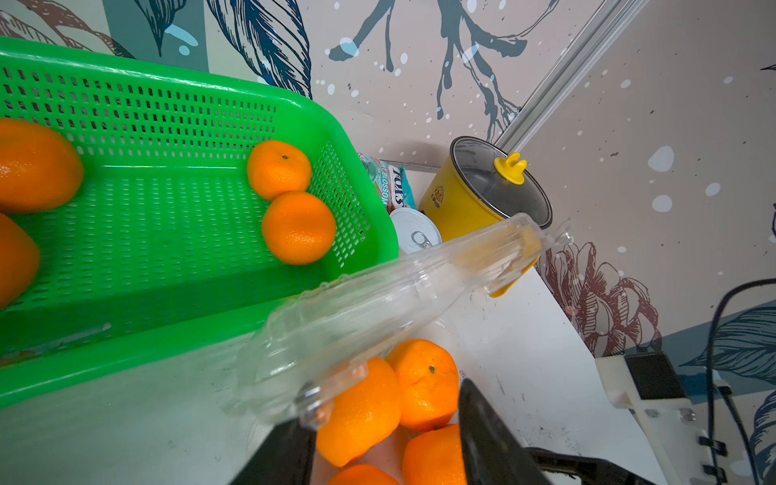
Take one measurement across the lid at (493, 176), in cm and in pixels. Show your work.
Real size: about 16.9 cm
Edge pixels: (452, 142), (550, 224)
Size in the image = sqrt((550 - 452)^2 + (224 - 142)^2) = 128 px
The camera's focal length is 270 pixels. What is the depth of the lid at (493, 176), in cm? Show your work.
Distance from the camera = focal length * real size / size in the image = 270 * 16.9 / 128 = 35.6 cm
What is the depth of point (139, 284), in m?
0.237
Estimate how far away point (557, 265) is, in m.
0.553
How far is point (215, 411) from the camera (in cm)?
21.4
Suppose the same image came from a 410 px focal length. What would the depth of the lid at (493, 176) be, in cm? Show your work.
Distance from the camera = focal length * real size / size in the image = 410 * 16.9 / 128 = 54.1 cm
